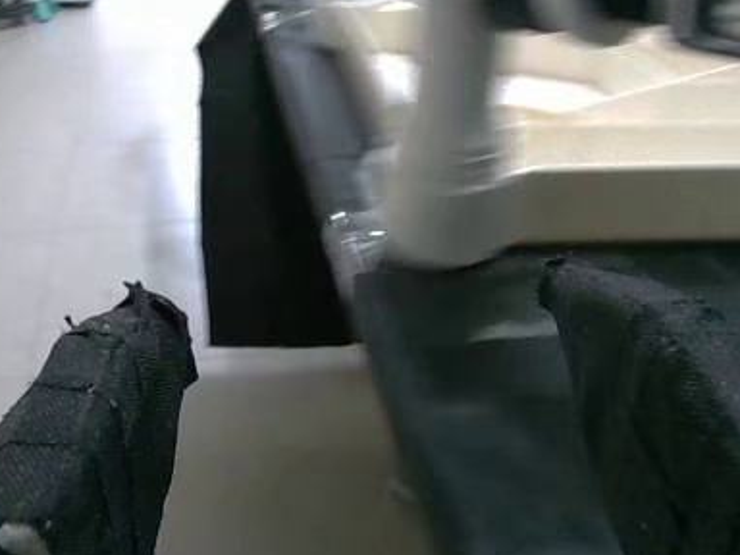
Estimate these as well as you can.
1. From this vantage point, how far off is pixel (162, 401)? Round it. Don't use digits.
three inches
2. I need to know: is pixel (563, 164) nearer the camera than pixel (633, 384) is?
no
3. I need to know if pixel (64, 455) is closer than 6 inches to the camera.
yes
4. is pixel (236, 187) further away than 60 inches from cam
no
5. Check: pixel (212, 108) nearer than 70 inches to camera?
yes
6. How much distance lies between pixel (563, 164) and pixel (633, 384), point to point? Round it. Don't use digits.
ten inches
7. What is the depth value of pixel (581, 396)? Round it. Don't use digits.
four inches
